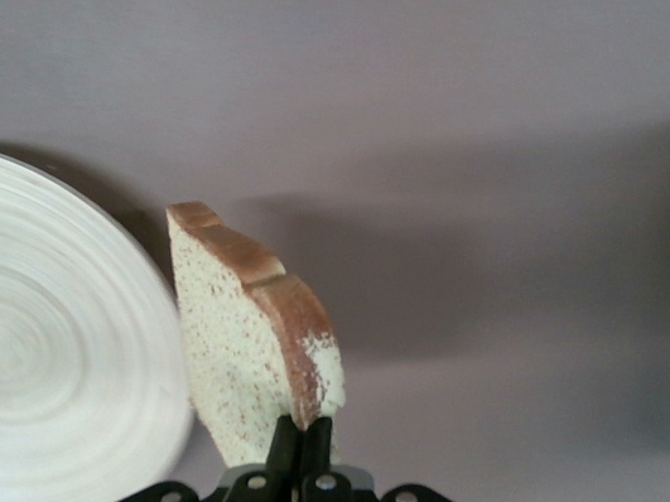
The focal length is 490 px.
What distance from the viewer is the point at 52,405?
13.88 inches

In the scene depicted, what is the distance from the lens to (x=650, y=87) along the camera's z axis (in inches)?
12.17

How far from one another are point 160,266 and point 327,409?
0.759 ft

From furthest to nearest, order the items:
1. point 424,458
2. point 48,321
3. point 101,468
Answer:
point 424,458 > point 101,468 > point 48,321

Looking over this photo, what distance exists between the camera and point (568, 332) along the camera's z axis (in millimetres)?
360

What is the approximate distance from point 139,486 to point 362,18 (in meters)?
0.360

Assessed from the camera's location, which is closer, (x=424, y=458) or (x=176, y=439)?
(x=176, y=439)

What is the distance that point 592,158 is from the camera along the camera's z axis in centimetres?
32.2

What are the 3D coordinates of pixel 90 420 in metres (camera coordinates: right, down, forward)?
(-0.179, 0.124, 0.352)

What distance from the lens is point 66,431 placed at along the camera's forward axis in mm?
357

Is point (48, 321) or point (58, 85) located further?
point (48, 321)

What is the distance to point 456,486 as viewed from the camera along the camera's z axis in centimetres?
40.0

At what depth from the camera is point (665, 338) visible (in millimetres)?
362

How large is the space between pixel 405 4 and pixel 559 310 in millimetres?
235

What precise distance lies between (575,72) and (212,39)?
226 mm

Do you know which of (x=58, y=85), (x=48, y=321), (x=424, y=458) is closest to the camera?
(x=58, y=85)

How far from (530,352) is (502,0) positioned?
0.242 metres

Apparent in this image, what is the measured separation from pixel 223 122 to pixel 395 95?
11.0 cm

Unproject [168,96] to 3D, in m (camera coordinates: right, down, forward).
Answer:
(-0.104, -0.097, 0.309)

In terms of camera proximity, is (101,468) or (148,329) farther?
(101,468)

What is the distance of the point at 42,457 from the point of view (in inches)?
14.28

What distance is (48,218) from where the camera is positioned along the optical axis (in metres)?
0.302

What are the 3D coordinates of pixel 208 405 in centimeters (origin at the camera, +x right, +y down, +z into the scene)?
(-5.3, 6.5, 20.3)
